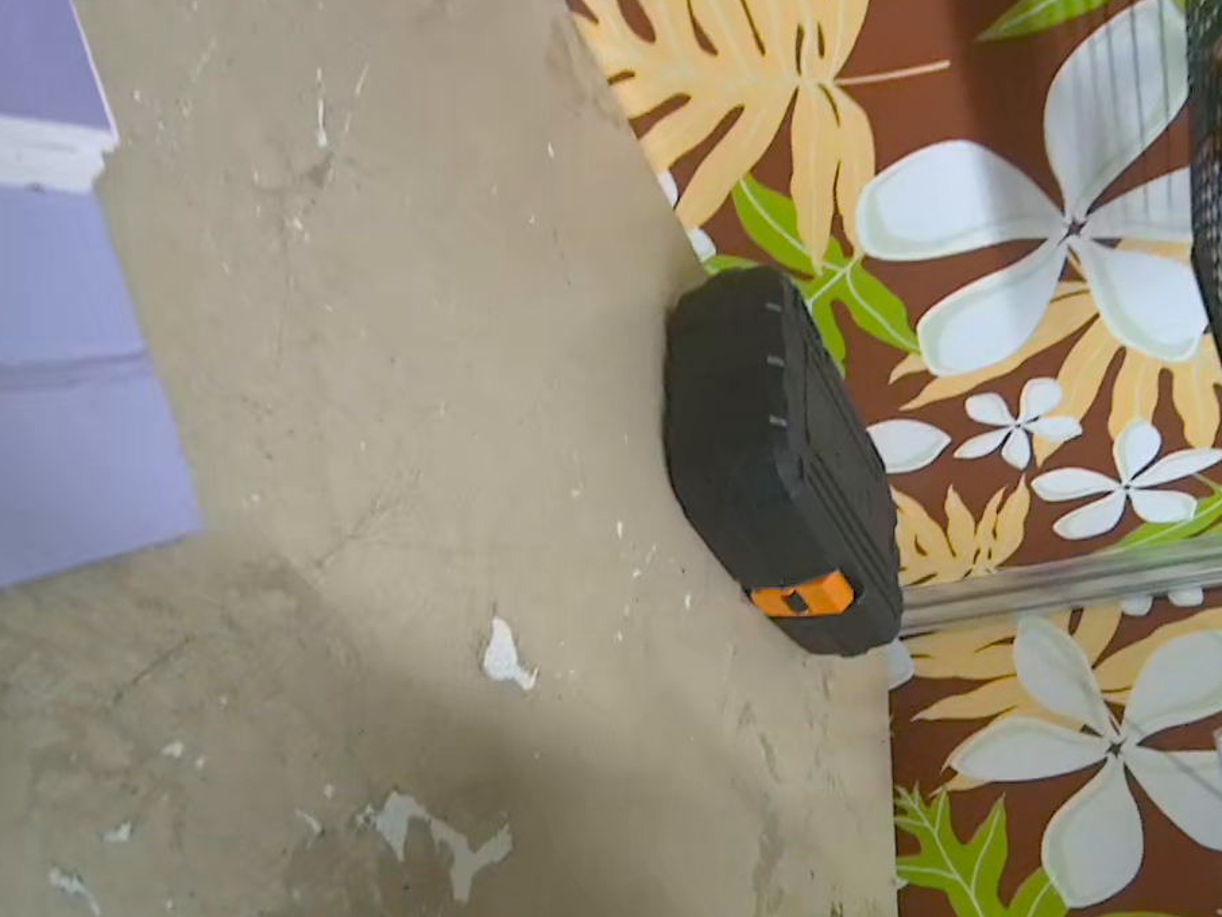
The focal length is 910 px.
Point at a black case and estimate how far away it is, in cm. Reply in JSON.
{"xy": [766, 445], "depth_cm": 43.6}
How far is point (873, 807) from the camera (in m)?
0.717
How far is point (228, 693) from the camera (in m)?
0.216
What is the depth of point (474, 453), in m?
0.319
